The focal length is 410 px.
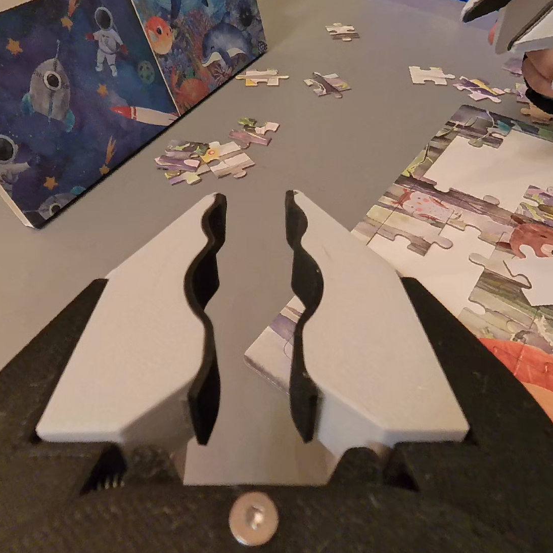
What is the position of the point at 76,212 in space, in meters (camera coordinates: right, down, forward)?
(-0.135, -0.044, 0.263)

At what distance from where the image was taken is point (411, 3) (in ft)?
1.628

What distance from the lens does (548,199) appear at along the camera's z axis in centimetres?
27.7

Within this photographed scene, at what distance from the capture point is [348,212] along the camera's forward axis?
10.54 inches

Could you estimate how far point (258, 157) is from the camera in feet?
0.989

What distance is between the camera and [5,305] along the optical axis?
219 millimetres

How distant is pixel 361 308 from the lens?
8.9cm

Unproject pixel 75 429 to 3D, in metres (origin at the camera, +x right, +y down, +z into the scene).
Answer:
(-0.032, 0.024, 0.065)

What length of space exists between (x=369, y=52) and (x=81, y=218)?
33.6 centimetres

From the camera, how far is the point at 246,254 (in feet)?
0.803

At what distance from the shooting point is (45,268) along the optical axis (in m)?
0.235

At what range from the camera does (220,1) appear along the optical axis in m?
0.339

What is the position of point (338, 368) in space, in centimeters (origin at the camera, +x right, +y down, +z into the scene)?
(1.1, 1.6, 7.6)
